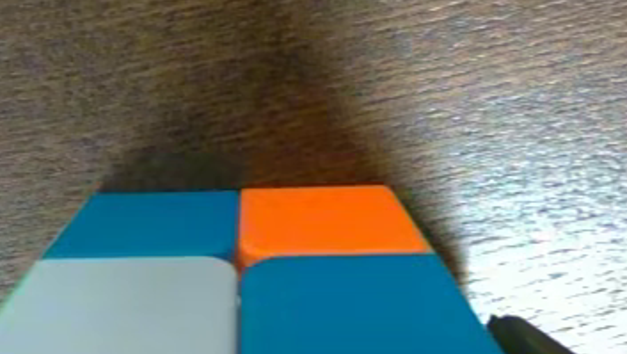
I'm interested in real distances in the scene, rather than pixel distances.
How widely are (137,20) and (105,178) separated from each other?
0.03m

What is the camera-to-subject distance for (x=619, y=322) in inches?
4.40

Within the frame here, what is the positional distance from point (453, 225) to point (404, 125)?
20 mm

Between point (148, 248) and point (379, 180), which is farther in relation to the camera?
point (379, 180)

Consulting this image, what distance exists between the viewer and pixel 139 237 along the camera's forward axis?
3.03 inches

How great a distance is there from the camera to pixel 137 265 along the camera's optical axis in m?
0.07

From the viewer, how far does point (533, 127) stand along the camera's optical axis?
9.7 centimetres

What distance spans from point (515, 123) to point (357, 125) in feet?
0.09

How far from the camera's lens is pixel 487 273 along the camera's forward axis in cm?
10.5

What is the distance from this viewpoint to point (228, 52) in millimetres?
88

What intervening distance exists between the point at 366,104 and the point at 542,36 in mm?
30

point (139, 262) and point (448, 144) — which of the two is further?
point (448, 144)

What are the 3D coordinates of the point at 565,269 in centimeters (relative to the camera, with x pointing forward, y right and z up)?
(10.7, 4.5, -1.6)

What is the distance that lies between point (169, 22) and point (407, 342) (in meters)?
0.06

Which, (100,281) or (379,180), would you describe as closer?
(100,281)

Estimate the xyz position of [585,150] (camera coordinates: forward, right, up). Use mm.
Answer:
(100, 46, 5)

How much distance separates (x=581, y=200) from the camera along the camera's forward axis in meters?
0.10

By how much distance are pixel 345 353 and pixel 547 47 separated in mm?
63

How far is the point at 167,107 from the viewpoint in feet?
0.29

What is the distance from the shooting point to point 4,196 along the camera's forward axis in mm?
92

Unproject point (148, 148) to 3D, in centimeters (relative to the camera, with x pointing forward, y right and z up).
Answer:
(9.2, -2.7, 0.5)
